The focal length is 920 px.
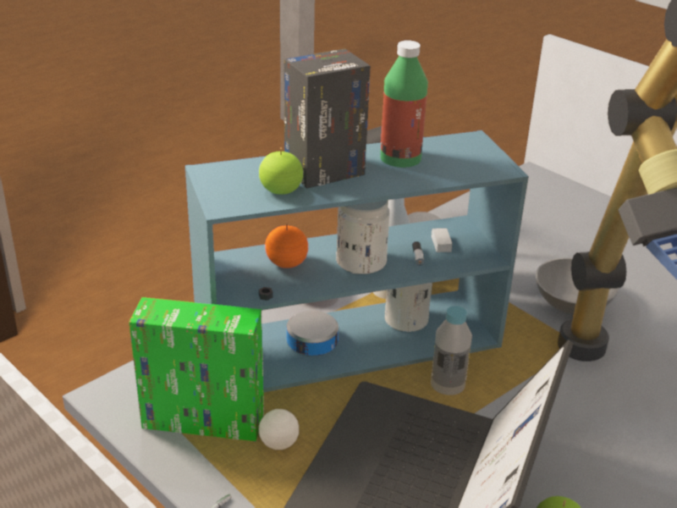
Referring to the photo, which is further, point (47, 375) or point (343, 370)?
point (47, 375)

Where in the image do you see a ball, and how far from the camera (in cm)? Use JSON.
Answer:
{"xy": [278, 429], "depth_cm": 129.1}

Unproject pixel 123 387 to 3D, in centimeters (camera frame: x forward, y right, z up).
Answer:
(142.7, -33.1, -20.6)

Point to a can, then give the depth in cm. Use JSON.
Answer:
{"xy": [312, 333], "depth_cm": 148.5}

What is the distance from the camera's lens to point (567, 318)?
63.38 inches

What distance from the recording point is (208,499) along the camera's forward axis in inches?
48.99

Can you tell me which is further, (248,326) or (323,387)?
(323,387)

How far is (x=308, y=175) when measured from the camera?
130.1 cm

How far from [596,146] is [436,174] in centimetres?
73.8

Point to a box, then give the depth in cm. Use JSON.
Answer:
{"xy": [327, 115], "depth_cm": 126.5}

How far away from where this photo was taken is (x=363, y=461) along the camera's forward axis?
1.29 metres

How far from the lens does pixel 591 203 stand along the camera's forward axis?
195.5 cm

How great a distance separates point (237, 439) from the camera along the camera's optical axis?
1339 millimetres

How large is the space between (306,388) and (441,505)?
1.002 ft

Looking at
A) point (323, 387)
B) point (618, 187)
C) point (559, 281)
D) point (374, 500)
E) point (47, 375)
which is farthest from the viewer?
point (47, 375)

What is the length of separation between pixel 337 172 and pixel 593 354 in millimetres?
531

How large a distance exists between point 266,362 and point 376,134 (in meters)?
0.51

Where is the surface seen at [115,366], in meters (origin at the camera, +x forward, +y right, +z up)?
(2.701, -0.652, -0.328)

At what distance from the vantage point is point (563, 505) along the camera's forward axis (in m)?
1.17

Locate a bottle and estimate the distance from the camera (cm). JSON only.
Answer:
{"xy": [404, 109], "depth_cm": 132.4}

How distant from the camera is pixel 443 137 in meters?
1.47
